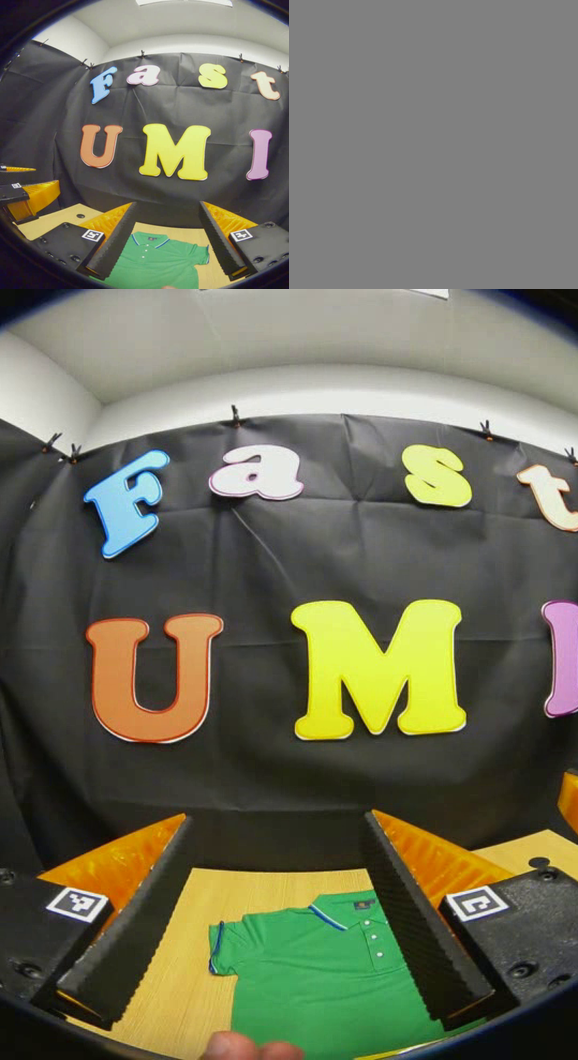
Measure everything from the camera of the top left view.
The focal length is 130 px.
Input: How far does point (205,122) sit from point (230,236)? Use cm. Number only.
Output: 64.7
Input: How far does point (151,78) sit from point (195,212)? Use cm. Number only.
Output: 96.4
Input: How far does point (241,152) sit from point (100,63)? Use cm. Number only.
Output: 149.8
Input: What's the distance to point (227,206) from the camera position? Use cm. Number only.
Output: 49.6
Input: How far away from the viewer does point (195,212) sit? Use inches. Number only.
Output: 21.6
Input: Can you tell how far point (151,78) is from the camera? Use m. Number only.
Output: 0.764
